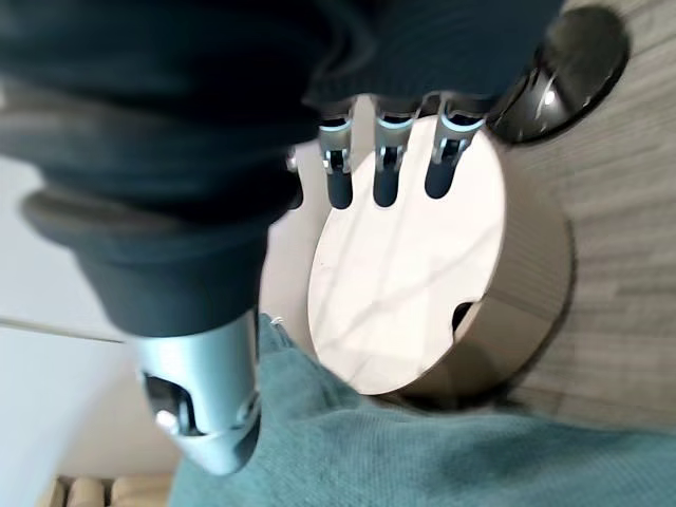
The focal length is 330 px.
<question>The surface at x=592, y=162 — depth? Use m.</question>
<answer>0.676 m</answer>
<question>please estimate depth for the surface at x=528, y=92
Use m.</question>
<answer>0.796 m</answer>
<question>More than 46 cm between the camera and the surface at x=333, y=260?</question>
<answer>yep</answer>
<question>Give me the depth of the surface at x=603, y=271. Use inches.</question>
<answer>24.0 in</answer>
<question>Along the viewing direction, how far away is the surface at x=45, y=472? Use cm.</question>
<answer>66.9 cm</answer>
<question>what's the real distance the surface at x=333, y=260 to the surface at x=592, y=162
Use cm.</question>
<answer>56.8 cm</answer>
